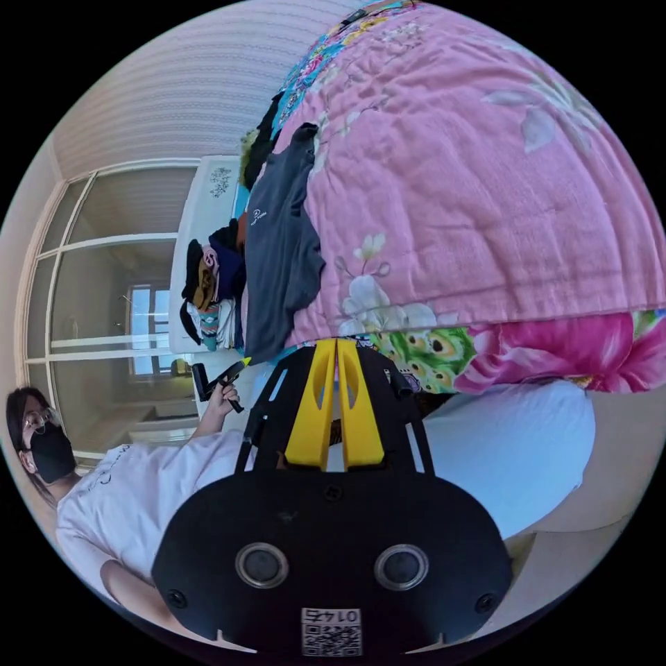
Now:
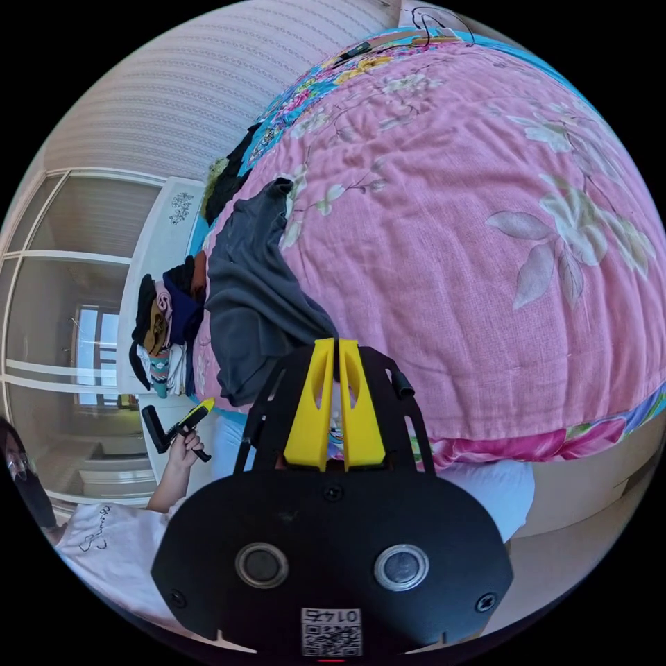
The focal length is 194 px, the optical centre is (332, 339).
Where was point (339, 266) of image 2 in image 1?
[360, 168]
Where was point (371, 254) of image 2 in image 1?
[386, 148]
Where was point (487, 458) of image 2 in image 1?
[544, 362]
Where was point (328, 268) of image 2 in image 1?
[350, 174]
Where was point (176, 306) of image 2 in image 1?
[222, 262]
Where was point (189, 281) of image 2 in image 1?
[233, 239]
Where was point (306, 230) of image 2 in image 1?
[330, 153]
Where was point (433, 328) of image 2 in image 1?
[450, 185]
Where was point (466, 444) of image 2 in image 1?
[516, 330]
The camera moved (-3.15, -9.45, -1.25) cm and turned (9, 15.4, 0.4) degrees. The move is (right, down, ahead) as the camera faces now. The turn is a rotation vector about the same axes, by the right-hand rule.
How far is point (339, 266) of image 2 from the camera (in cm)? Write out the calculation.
Same point in image 1: (360, 168)
Lens distortion: too large to triangulate
Estimated depth ≈ 23.9 cm
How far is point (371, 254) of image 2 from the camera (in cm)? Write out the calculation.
Same point in image 1: (386, 148)
Lens distortion: too large to triangulate
Estimated depth ≈ 21.0 cm
